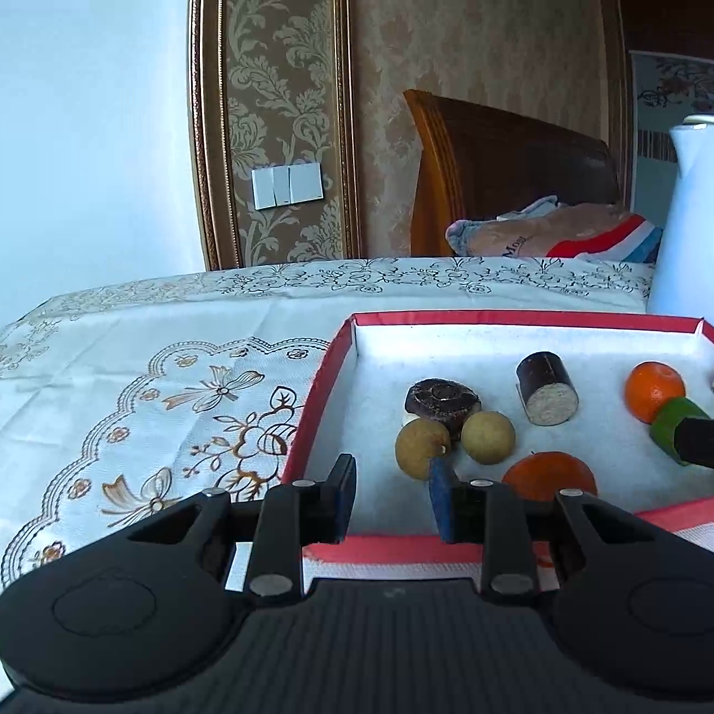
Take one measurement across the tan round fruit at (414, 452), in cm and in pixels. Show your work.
Actual size ≈ 3.0 cm
Opposite edges: (401, 469), (439, 423)
Apparent size = √((439 − 401)² + (469 − 423)²) = 60 px
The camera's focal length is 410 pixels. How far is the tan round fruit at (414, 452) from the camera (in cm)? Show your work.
Depth = focal length × actual size / apparent size = 410 × 3.0 / 60 = 20.5 cm
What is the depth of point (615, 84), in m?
1.992
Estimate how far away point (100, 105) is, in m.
0.529
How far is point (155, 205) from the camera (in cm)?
68.6
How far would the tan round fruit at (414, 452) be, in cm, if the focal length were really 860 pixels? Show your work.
Depth = focal length × actual size / apparent size = 860 × 3.0 / 60 = 43.0 cm
